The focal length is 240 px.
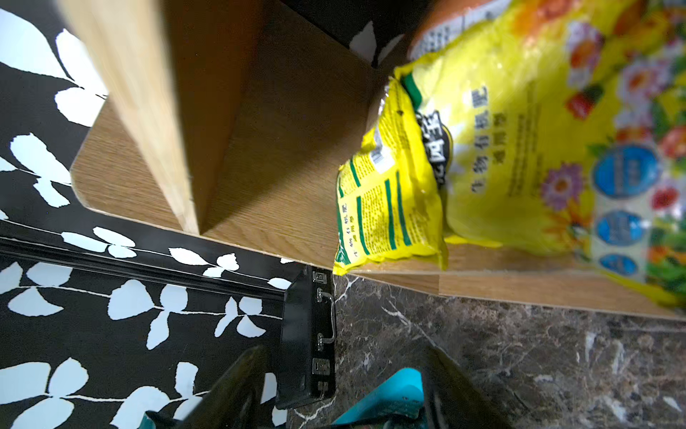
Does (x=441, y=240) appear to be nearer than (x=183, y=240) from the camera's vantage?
Yes

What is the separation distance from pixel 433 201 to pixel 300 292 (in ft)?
1.884

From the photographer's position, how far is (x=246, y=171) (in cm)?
22.3

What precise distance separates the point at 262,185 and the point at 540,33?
8.09 inches

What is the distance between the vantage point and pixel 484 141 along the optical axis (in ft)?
0.374

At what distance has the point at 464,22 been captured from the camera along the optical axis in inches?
4.60

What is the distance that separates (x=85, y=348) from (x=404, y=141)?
841 mm

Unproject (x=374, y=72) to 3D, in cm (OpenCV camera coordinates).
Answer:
(4.7, -18.5, 32.2)

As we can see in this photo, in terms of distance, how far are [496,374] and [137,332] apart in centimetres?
80.9

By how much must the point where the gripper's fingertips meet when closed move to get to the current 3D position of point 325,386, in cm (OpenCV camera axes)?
(-2.9, 26.3, 39.3)

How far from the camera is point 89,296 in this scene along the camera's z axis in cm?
61.9

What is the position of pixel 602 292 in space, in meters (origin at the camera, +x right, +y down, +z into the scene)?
(0.213, 0.054, 0.193)

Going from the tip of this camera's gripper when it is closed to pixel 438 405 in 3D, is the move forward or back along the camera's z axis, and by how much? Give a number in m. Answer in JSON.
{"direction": "back", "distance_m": 0.017}

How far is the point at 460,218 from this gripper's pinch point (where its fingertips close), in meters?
0.087

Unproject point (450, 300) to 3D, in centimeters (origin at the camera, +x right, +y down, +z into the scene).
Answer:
(15.2, 10.1, 32.8)

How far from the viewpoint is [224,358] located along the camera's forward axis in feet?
2.326

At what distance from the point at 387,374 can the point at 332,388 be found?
16.4 centimetres

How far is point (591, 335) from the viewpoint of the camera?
0.206 meters

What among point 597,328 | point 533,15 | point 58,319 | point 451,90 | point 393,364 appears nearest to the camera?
point 533,15

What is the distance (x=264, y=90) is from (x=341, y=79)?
3.96 inches

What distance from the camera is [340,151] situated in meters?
0.276

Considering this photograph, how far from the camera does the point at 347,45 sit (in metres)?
0.307

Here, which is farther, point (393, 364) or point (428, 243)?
point (393, 364)

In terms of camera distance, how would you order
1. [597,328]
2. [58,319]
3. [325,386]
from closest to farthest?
[597,328]
[325,386]
[58,319]

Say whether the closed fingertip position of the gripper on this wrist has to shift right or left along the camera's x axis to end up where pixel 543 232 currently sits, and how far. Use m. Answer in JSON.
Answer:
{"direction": "right", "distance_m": 0.077}

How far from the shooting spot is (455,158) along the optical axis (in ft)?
0.421

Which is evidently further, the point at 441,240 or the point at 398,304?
the point at 398,304
